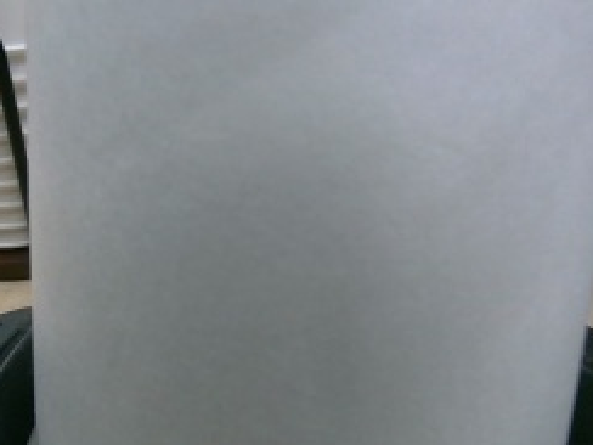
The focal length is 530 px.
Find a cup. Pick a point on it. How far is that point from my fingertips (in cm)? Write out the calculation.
Where the fingertips would meet: pixel (273, 327), depth ≈ 11.4 cm
Cup: pixel (309, 293), depth ≈ 4.9 cm
Forward = object depth − fingertip depth = 4.9 − 11.4 = -6.5 cm
Right of the fingertips ≈ -0.2 cm
Down from the fingertips ≈ -0.7 cm
Distance = √(forward² + right² + down²) = √((-6.5)² + (-0.2)² + (-0.7)²) = 6.5 cm
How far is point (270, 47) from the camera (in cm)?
4.4
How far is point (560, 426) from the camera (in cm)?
6.3
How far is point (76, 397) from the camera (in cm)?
6.1
